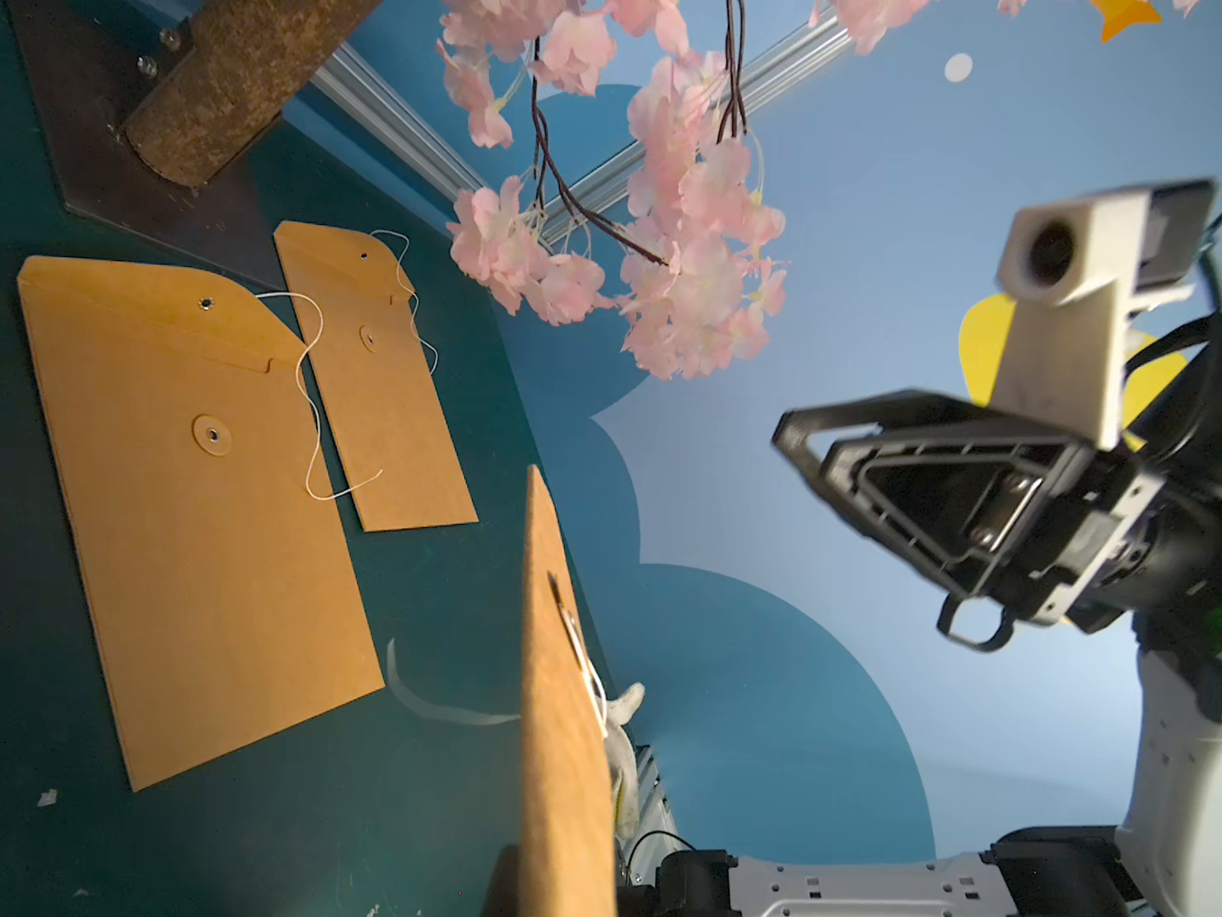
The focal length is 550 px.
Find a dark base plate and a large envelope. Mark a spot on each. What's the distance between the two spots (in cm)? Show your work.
Dark base plate: at (83, 77), depth ≈ 32.2 cm
Large envelope: at (215, 554), depth ≈ 30.7 cm
Gap in the image plane ≈ 27.3 cm
Depth gap = 32.2 - 30.7 = 1.5 cm
Total distance = √(gap in the image plane² + depth gap²) = √(27.3² + 1.5²) = 27.3 cm
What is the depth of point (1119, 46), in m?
0.545
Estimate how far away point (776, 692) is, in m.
0.744
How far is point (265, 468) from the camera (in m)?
0.354
